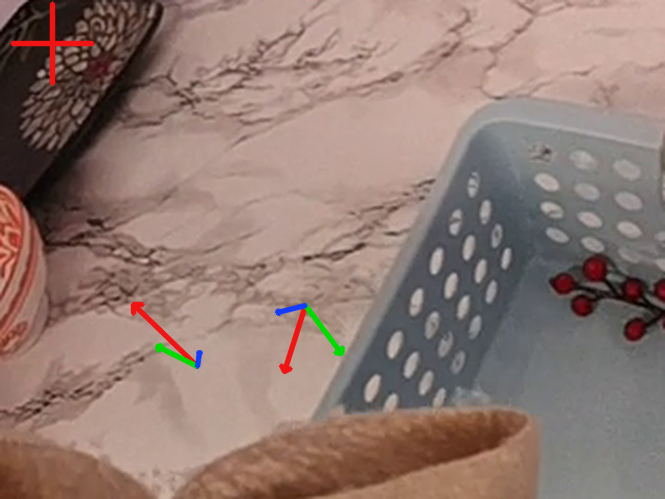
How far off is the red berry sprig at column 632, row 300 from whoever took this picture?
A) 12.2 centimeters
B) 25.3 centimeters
B
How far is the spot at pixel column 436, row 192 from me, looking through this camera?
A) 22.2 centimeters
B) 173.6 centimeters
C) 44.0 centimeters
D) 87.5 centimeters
A
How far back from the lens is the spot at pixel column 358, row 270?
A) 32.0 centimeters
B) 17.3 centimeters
A
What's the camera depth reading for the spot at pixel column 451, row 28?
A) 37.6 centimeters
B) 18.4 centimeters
A
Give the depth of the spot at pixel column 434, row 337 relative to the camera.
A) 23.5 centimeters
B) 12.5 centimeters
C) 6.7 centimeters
A
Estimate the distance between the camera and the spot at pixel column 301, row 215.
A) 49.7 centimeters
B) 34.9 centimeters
B
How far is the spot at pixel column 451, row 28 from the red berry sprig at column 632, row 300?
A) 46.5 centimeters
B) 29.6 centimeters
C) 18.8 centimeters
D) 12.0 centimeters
C
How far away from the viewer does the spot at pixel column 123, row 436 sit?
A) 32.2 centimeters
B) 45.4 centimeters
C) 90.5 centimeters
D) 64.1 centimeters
A
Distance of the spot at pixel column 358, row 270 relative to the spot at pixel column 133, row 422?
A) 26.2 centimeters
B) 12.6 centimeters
B
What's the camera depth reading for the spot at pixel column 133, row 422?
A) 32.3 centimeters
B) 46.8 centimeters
A
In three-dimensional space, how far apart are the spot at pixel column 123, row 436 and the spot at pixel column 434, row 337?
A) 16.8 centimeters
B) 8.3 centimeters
A
